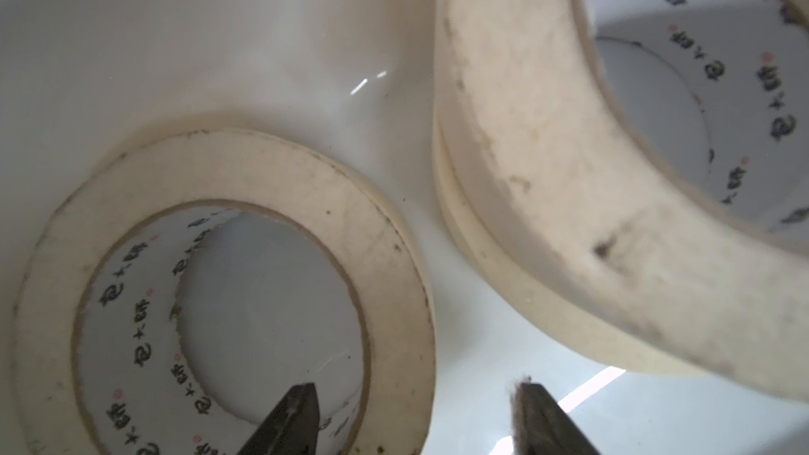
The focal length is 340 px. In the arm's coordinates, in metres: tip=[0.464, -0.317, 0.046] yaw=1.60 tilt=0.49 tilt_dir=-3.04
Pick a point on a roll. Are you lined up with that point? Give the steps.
Roll: at (134, 438)
Going straight down, the gripper lands at: (416, 400)
Gap right in the picture ≈ -0.081 m
Gap up in the picture ≈ -0.011 m
Picture right, in the arm's axes = (cos(yaw), sin(yaw)) = (cos(1.60), sin(1.60)) = (-0.029, 1.000)
Picture up, in the arm's axes = (-sin(yaw), cos(yaw)) = (-1.000, -0.029)
Move = gap right × picture right + gap up × picture up = -0.081 × (-0.029, 1.000) + (-0.011) × (-1.000, -0.029) = (0.013, -0.081) m
New position = tip + move = (0.464, -0.317) + (0.013, -0.081) = (0.477, -0.398) m
Distance to move = √(0.013² + (-0.081)²) = 0.082 m
Lined up (within 0.02 m)? 0.082 ≥ 0.02, so no
